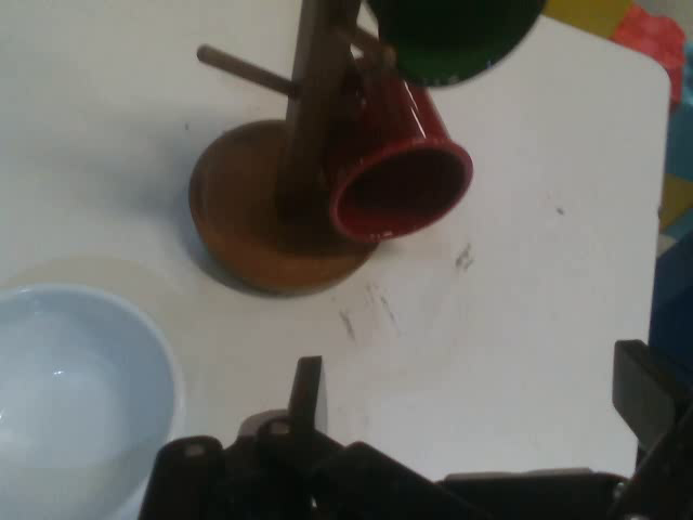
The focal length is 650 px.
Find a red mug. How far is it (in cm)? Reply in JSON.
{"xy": [397, 173], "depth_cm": 47.7}
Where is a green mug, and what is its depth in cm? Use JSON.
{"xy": [446, 40], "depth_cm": 33.2}
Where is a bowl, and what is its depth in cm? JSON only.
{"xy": [92, 401], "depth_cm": 39.5}
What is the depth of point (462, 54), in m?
0.33
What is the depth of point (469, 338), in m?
0.47
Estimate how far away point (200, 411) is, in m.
0.41
